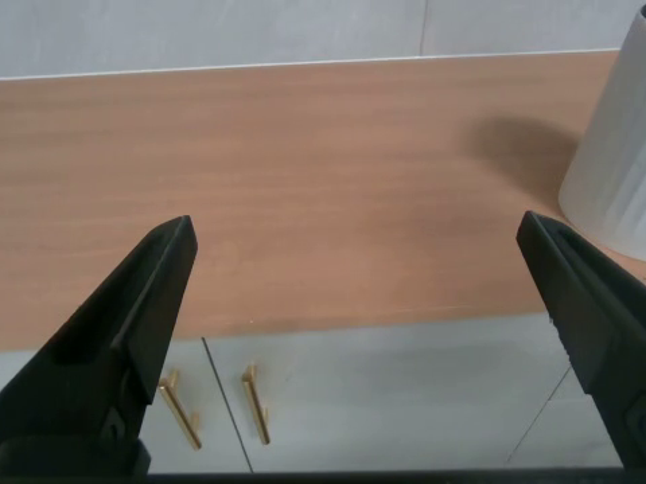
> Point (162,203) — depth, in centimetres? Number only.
49.9
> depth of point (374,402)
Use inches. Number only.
19.8
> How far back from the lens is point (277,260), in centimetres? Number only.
42.5
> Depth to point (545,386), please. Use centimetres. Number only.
51.9
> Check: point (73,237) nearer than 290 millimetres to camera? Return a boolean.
false
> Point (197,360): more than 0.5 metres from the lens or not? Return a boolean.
false
